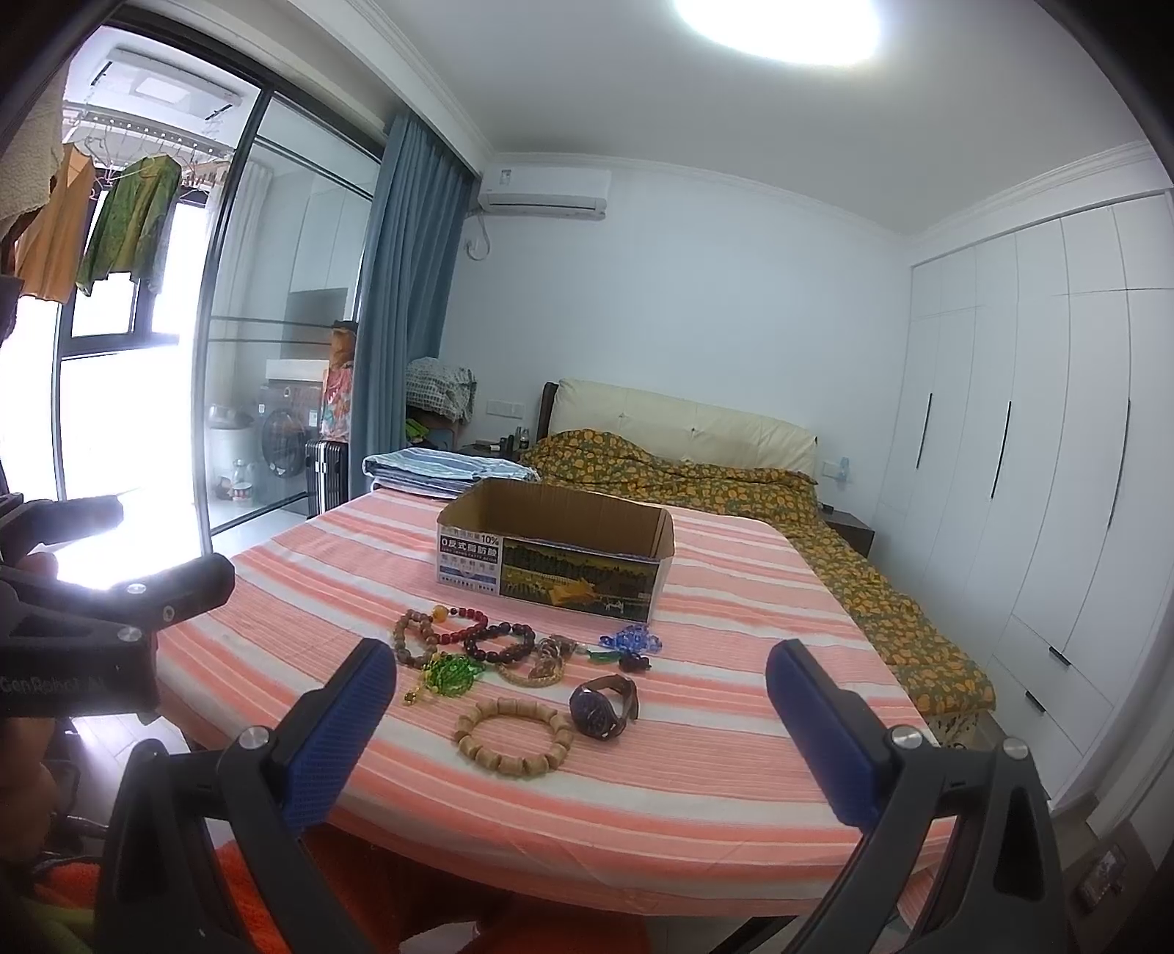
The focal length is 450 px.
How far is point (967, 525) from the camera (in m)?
1.678
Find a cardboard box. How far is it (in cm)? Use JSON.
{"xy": [548, 544], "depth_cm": 51.9}
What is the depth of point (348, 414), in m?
1.926
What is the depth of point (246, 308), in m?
2.397
